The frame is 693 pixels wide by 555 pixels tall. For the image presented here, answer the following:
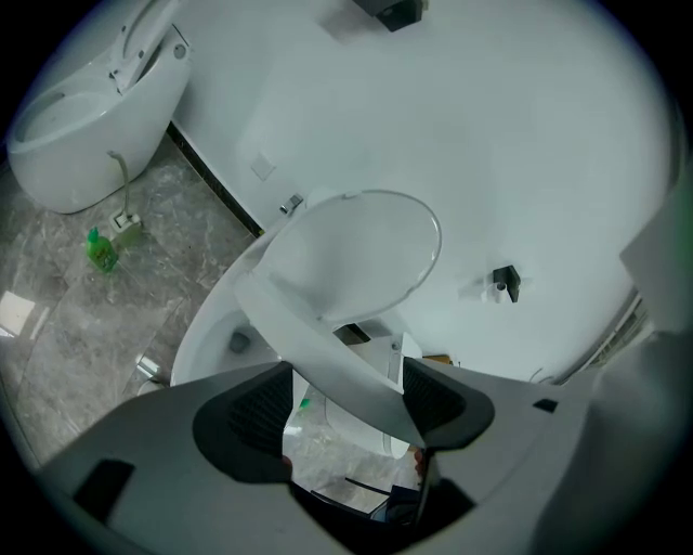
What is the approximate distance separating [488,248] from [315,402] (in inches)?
46.38

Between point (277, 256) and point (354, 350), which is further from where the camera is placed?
point (354, 350)

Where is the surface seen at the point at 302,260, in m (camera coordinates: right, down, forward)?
(-0.107, -0.042, 0.378)

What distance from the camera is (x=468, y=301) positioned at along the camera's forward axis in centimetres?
77.1

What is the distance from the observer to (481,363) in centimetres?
121.4

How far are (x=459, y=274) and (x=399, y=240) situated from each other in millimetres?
542

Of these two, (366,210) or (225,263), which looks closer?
(366,210)

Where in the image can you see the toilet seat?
(325, 363)

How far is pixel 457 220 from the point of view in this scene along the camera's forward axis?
525 mm

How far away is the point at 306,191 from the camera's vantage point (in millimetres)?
600

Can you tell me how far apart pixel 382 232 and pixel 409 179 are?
316 mm

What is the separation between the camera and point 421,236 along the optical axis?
326mm

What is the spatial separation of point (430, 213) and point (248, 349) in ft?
2.311

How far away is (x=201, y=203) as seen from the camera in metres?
0.623

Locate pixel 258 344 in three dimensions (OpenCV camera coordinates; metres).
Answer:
(-0.331, 0.243, 0.537)

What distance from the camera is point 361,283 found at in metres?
0.416

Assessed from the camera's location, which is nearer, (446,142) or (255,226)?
(446,142)

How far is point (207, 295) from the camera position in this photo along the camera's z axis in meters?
0.579
